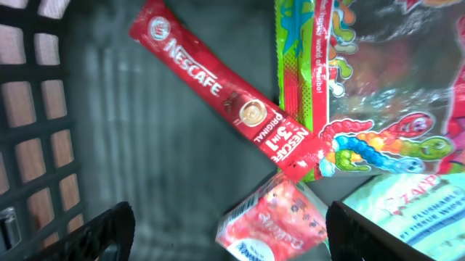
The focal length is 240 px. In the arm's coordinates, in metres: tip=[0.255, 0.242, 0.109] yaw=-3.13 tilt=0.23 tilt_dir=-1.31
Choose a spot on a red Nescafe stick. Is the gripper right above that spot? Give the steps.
Red Nescafe stick: pixel (226, 98)
Going straight down, the gripper lands at: (238, 147)
Offset right in the image ≈ -0.009 m
Offset up in the image ≈ 0.040 m
Image right, in the arm's axes = (cos(yaw), sin(yaw)) = (cos(-3.13), sin(-3.13)) = (-1.000, -0.012)
Image up, in the arm's axes = (-sin(yaw), cos(yaw)) = (0.012, -1.000)
Move = offset right * image right + offset up * image up = -0.009 * (-1.000, -0.012) + 0.040 * (0.012, -1.000) = (0.009, -0.040) m
Goal = tip + move = (0.255, 0.242) + (0.009, -0.040) = (0.264, 0.202) m
Length of the move = sqrt(0.009^2 + (-0.040)^2) = 0.041 m
Lined up (within 0.02 m)? 0.041 >= 0.02, so no
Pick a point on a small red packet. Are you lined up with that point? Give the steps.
Small red packet: pixel (272, 217)
Going straight down, the gripper lands at: (238, 147)
Offset right in the image ≈ 0.025 m
Offset up in the image ≈ -0.039 m
Image right, in the arm's axes = (cos(yaw), sin(yaw)) = (cos(-3.13), sin(-3.13)) = (-1.000, -0.012)
Image up, in the arm's axes = (-sin(yaw), cos(yaw)) = (0.012, -1.000)
Move = offset right * image right + offset up * image up = 0.025 * (-1.000, -0.012) + (-0.039) * (0.012, -1.000) = (-0.025, 0.039) m
Goal = tip + move = (0.255, 0.242) + (-0.025, 0.039) = (0.230, 0.281) m
Length of the move = sqrt((-0.025)^2 + 0.039^2) = 0.046 m
Lined up (within 0.02 m)? 0.046 >= 0.02, so no
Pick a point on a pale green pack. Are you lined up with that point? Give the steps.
Pale green pack: pixel (414, 210)
Going straight down, the gripper lands at: (238, 147)
Offset right in the image ≈ 0.124 m
Offset up in the image ≈ -0.035 m
Image right, in the arm's axes = (cos(yaw), sin(yaw)) = (cos(-3.13), sin(-3.13)) = (-1.000, -0.012)
Image up, in the arm's axes = (-sin(yaw), cos(yaw)) = (0.012, -1.000)
Move = offset right * image right + offset up * image up = 0.124 * (-1.000, -0.012) + (-0.035) * (0.012, -1.000) = (-0.124, 0.034) m
Goal = tip + move = (0.255, 0.242) + (-0.124, 0.034) = (0.131, 0.276) m
Length of the move = sqrt((-0.124)^2 + 0.034^2) = 0.129 m
Lined up (within 0.02 m)? 0.129 >= 0.02, so no
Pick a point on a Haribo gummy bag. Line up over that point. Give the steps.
Haribo gummy bag: pixel (378, 94)
Going straight down, the gripper lands at: (238, 147)
Offset right in the image ≈ 0.082 m
Offset up in the image ≈ 0.045 m
Image right, in the arm's axes = (cos(yaw), sin(yaw)) = (cos(-3.13), sin(-3.13)) = (-1.000, -0.012)
Image up, in the arm's axes = (-sin(yaw), cos(yaw)) = (0.012, -1.000)
Move = offset right * image right + offset up * image up = 0.082 * (-1.000, -0.012) + 0.045 * (0.012, -1.000) = (-0.081, -0.046) m
Goal = tip + move = (0.255, 0.242) + (-0.081, -0.046) = (0.174, 0.196) m
Length of the move = sqrt((-0.081)^2 + (-0.046)^2) = 0.093 m
Lined up to begin with (within 0.02 m)? 0.093 >= 0.02, so no
